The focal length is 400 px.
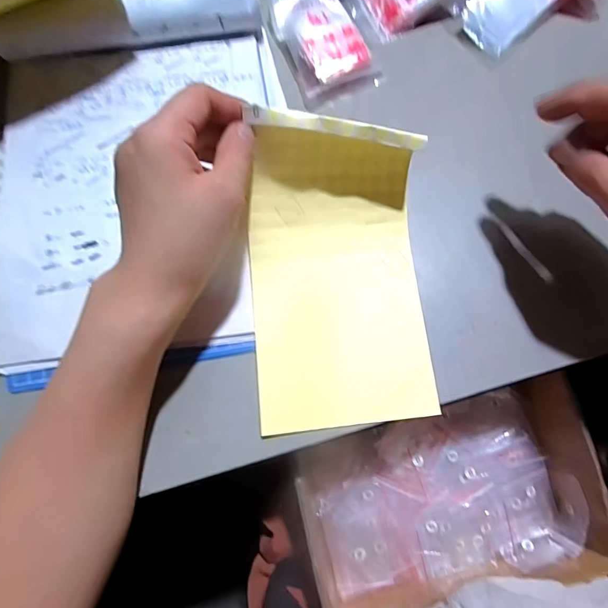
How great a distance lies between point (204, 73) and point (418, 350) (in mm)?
292

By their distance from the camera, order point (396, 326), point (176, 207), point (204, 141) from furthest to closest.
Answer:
point (396, 326) → point (204, 141) → point (176, 207)

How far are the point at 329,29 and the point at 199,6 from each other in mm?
109

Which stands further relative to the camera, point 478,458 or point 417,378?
point 478,458

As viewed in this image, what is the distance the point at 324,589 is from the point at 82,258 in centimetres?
31.9

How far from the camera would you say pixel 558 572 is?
13.20 inches

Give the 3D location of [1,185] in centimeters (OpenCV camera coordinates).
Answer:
(-24.0, -9.5, 33.6)

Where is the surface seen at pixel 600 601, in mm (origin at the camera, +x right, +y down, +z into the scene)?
(232, 231, 295)

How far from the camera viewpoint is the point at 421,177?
328 millimetres

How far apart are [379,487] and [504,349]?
0.180 meters

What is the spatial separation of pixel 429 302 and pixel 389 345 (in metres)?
0.045

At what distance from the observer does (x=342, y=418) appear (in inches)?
11.12

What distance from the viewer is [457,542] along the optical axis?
0.365 m

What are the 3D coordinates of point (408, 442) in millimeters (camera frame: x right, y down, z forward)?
(101, 131, 370)

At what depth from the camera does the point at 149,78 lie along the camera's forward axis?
0.347 m

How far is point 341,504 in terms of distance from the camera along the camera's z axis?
374mm

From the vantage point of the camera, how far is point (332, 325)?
0.986ft

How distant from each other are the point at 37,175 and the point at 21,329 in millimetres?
124

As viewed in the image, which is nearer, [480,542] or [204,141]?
[204,141]

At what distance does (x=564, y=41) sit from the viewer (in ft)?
1.187

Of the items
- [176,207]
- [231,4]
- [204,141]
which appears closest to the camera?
[176,207]

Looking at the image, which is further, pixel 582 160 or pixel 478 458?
pixel 478 458

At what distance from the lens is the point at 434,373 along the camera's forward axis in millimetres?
282
